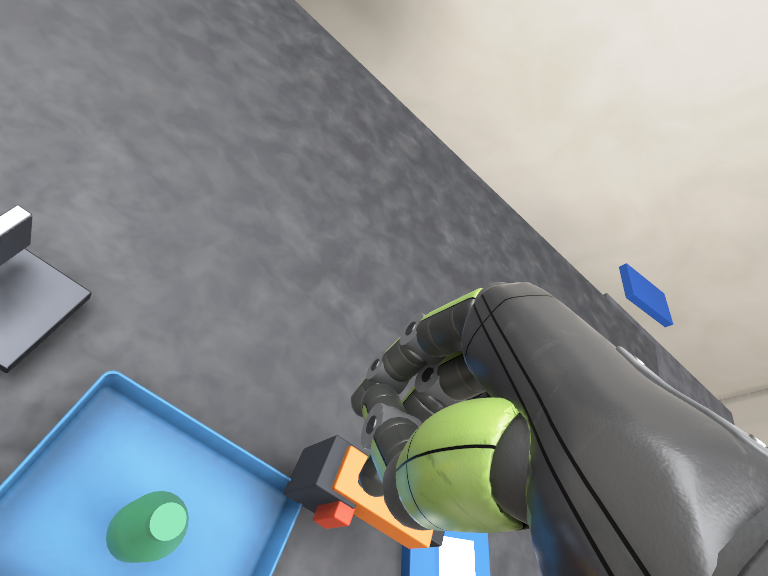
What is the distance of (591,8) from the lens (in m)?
1.45

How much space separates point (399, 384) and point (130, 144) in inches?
21.02

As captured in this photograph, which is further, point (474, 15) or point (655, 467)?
point (474, 15)

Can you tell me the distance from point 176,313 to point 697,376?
265.6cm

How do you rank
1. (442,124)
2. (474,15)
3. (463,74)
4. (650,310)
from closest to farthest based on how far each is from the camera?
1. (650,310)
2. (474,15)
3. (463,74)
4. (442,124)

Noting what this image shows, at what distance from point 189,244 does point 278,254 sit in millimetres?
116

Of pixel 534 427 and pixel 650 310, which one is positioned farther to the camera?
pixel 650 310

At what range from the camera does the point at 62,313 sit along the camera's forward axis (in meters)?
0.41

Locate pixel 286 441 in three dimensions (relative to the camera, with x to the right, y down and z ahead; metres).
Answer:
(-0.110, 0.173, 0.508)

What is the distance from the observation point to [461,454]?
0.317ft

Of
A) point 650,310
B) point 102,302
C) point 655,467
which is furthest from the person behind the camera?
point 650,310

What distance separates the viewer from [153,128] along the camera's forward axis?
587mm

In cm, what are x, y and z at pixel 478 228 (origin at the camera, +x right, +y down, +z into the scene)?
(20.1, -12.7, 95.8)

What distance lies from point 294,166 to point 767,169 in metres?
1.76

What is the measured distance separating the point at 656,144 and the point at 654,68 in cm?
27.5

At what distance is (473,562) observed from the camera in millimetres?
560

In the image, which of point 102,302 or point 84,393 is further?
point 102,302

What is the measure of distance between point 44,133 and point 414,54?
1491 mm

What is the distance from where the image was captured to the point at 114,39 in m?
0.61

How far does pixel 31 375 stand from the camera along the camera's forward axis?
39.9 centimetres

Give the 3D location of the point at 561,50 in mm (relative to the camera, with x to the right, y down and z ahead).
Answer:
(612, -819, 1552)

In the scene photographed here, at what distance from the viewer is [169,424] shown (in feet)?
1.44

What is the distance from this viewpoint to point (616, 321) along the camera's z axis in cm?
115.7
